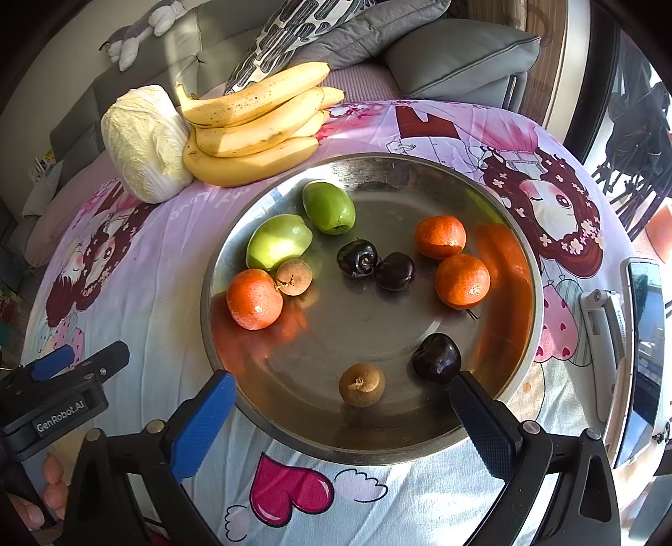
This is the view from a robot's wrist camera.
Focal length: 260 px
1. Given point (182,136) and point (223,306), return the one closer to the camera.
point (223,306)
2. hey which is further back, point (329,317) or point (237,140)
point (237,140)
3. What margin of depth does point (269,100) have over point (333,332)? [millimeters] No need to be exact. Just the number.
43
4. In this picture, how far from the camera is point (316,175)? [millimeters] No need to be exact. Just the number.
213
5. Determine the distance from point (329,317) to point (182,136). [millimeters] No need to be exact. Just the number.
291
